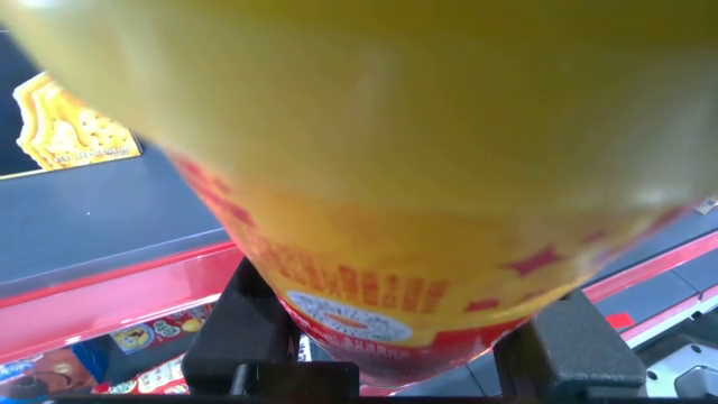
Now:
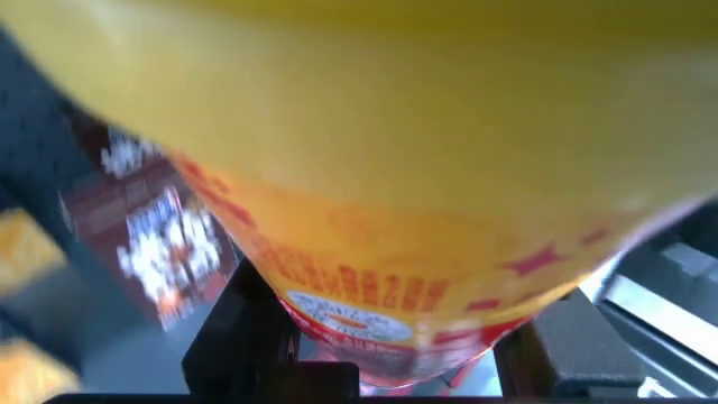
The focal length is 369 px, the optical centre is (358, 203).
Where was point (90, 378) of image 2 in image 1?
[150, 158]
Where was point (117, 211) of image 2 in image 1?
out of view
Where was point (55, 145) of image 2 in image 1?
out of view
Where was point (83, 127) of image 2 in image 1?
out of view
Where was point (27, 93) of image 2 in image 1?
out of view
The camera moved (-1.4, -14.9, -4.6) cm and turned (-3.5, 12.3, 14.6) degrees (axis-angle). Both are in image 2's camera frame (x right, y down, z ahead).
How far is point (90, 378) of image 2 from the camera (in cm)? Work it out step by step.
Match in image 1: (150, 158)
Lens distortion: small
With the camera's turn undone = (150, 158) rotated by (3.5, -12.3, -14.6) degrees = (19, 200)
Parallax in y = 200 - 378 = -178 px
Pixels from centre = 200 - 203 = -3 px
Depth = (focal length * move down - pixels from centre * move ahead) / parallax = (369 * (-14.9) - (-3) * (-4.6)) / (-178) = (-5498.1 - 13.8) / (-178) = -5511.9 / (-178) = 31.0 cm
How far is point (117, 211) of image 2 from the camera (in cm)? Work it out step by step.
Match in image 1: out of view, so can't triangulate
Estimated depth: about 24.2 cm
